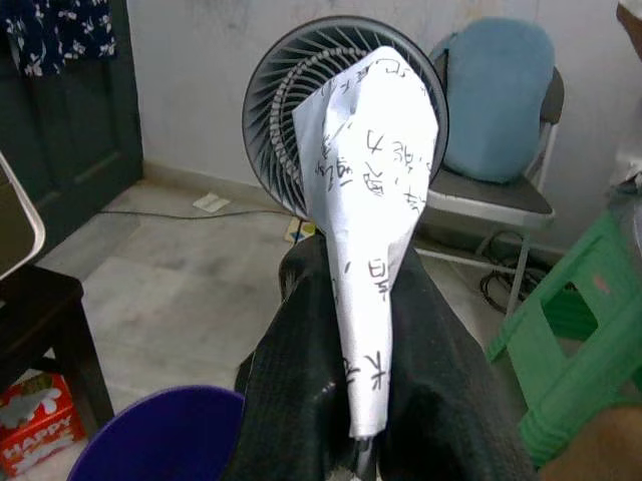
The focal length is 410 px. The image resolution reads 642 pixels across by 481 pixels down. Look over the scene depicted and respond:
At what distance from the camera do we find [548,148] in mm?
1192

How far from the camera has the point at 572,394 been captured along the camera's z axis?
80.0 cm

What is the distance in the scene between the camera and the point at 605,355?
2.458 ft

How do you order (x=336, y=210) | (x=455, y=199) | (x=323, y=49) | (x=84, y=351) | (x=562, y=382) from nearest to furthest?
(x=336, y=210) → (x=323, y=49) → (x=84, y=351) → (x=562, y=382) → (x=455, y=199)

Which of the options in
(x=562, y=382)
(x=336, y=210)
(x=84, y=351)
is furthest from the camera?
(x=562, y=382)

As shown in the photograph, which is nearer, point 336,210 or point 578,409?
point 336,210

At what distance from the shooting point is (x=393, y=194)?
0.204 ft

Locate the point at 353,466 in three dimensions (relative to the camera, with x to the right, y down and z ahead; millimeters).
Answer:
(5, 34, 60)

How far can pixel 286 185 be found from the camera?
0.551 meters

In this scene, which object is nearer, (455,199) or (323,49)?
(323,49)

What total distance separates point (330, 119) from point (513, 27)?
1299 mm

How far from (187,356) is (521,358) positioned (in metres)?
0.811

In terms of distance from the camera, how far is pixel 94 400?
2.339 ft

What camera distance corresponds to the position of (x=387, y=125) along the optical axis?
0.209 ft

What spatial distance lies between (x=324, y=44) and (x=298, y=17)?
34.77 inches

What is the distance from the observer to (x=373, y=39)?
466mm

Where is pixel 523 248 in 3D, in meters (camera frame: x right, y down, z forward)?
(0.600, 0.036, 1.204)

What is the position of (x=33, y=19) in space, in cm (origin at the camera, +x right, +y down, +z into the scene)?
(-60.8, -45.8, 86.1)

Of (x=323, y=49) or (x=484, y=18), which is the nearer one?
(x=323, y=49)

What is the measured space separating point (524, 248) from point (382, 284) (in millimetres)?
1287

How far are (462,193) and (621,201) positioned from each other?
1.224ft

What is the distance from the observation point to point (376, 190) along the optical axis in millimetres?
62
